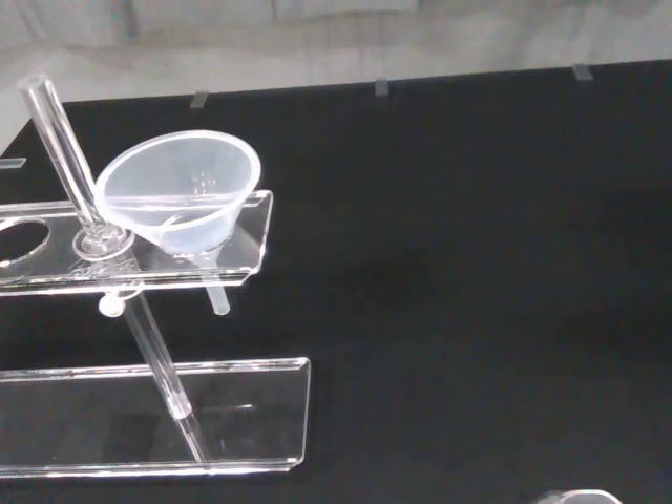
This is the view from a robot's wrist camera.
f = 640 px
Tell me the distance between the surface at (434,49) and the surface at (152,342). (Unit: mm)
The actual distance between the surface at (434,49) and the surface at (152,342) is close to 948 mm.
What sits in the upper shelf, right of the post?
It is a translucent plastic funnel.
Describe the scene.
A clear plastic stand on the left holds a translucent funnel in its upper shelf. It sits on a black surface that is mostly empty to the right, with the rim of another clear object just visible at the bottom edge. Pale grey material runs along the top of the view.
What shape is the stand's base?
Flat and rectangular
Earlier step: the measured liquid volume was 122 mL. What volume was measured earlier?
The measured volume was 122 mL.
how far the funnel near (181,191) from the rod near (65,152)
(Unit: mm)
The vector from the funnel near (181,191) to the rod near (65,152) has a length of 68 mm.
